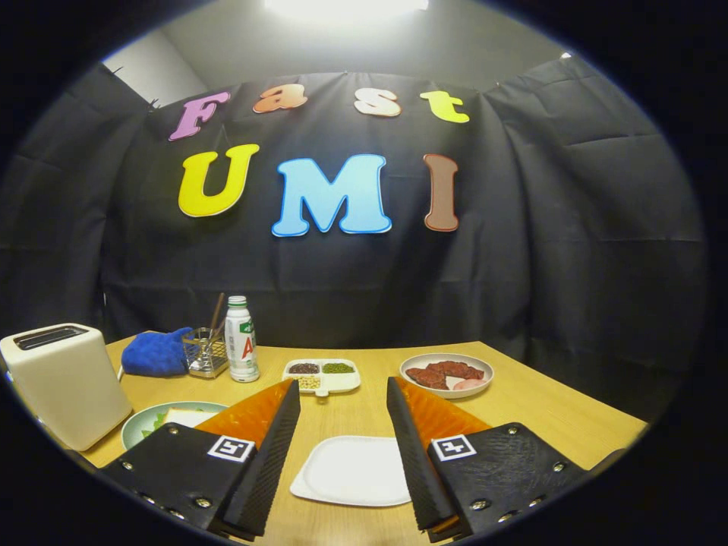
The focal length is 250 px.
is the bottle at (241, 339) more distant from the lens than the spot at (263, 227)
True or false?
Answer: false
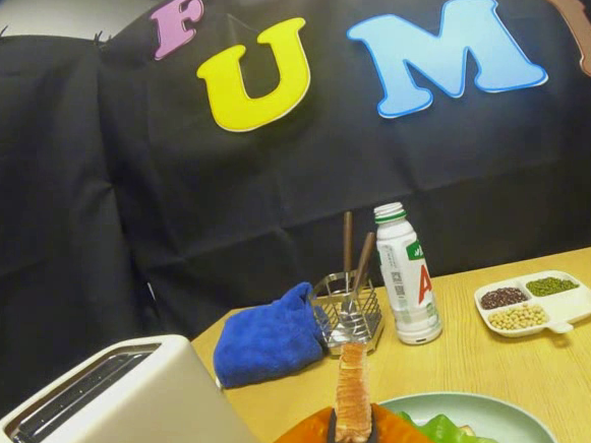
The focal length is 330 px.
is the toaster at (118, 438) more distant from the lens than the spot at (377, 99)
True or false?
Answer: false
